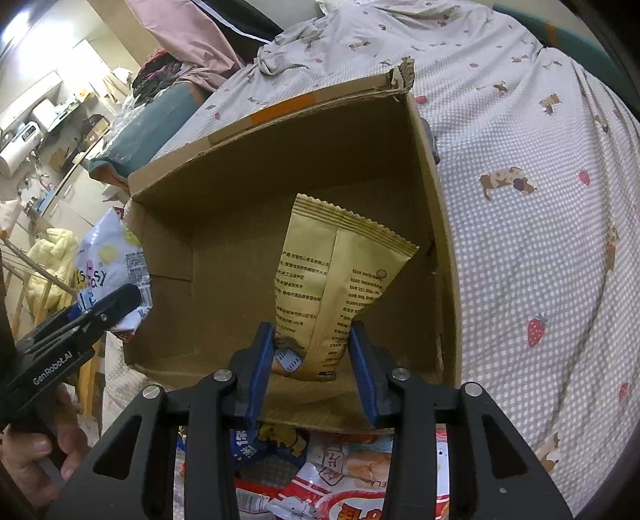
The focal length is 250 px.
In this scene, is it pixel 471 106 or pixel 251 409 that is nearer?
pixel 251 409

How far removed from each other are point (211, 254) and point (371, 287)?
0.23 m

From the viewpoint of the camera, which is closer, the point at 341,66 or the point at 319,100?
the point at 319,100

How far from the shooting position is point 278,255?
23.9 cm

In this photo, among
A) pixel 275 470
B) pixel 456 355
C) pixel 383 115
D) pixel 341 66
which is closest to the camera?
pixel 456 355

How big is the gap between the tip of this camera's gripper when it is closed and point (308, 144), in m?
0.13

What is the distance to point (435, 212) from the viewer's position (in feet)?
0.36

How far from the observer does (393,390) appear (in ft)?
0.23

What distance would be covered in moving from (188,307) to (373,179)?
252mm

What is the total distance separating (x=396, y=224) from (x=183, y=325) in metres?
0.26

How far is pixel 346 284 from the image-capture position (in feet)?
0.32

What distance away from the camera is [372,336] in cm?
18.9

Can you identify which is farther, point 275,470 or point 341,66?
point 341,66

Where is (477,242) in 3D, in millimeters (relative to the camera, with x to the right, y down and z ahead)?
(157, -21, 193)

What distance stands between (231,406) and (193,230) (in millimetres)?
277

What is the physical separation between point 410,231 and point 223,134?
306mm

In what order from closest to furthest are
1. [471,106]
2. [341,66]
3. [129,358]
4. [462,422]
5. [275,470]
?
1. [462,422]
2. [275,470]
3. [129,358]
4. [471,106]
5. [341,66]

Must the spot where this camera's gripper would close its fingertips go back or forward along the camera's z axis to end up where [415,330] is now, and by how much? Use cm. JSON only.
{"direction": "forward", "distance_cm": 4.6}

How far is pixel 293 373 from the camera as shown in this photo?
0.360ft

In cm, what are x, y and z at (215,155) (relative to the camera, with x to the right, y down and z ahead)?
(-7.4, -8.4, 16.5)

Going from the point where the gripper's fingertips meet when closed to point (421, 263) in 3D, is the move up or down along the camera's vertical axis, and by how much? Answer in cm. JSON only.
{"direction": "up", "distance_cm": 3.8}

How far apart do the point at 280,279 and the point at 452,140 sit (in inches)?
11.99

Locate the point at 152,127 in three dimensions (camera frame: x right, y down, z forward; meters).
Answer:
(-0.385, -0.336, 0.436)

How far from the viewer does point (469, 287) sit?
0.596ft

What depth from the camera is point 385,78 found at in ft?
0.74

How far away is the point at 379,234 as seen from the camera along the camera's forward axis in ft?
0.32

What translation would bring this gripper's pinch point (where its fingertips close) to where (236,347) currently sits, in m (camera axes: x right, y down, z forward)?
(-0.079, 0.048, 0.108)
